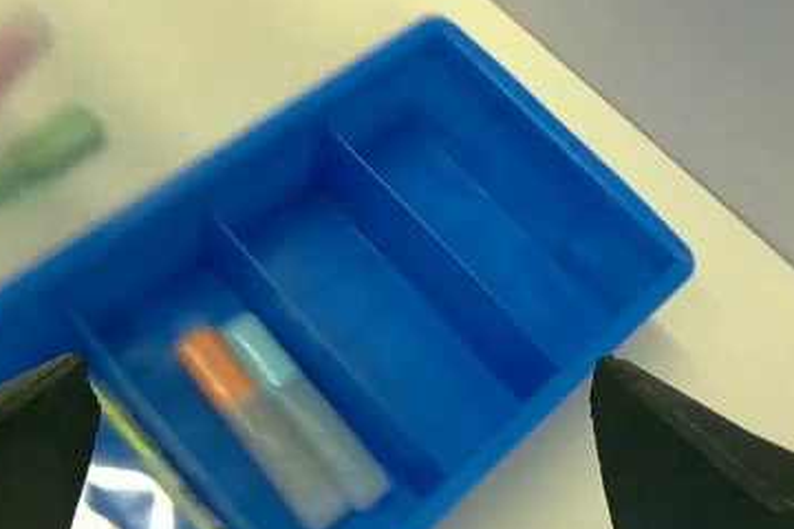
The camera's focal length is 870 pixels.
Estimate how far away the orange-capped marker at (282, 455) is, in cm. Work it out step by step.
True size ≈ 11.5 cm
Opposite edges: (192, 334), (332, 521)
Apparent size = √((332 − 192)² + (521 − 334)²) = 234 px
Distance from the camera = focal length × true size ÷ apparent size = 870 × 11.5 ÷ 234 = 42.8 cm
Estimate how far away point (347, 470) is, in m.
0.425
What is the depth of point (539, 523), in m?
0.451
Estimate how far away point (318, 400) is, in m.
0.440
